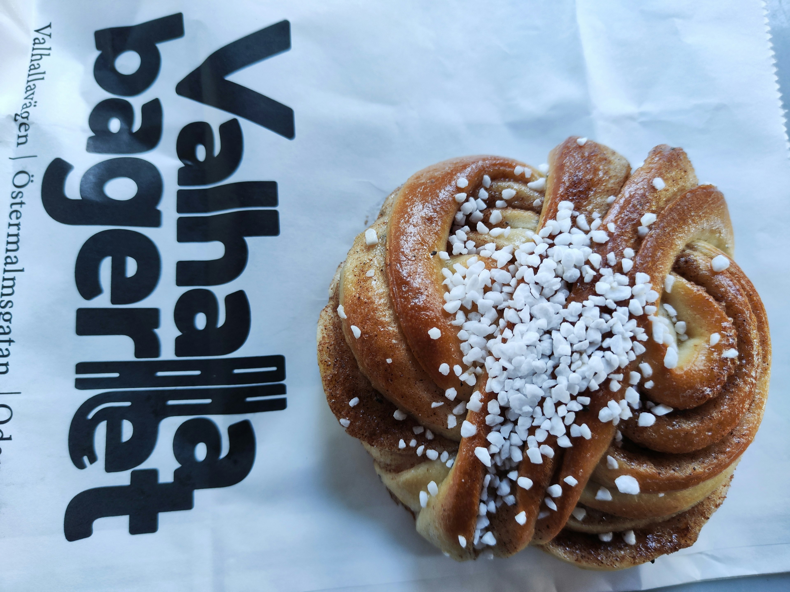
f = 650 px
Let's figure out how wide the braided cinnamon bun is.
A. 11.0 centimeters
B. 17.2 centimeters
A
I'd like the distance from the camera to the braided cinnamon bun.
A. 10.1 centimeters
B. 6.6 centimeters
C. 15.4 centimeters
C
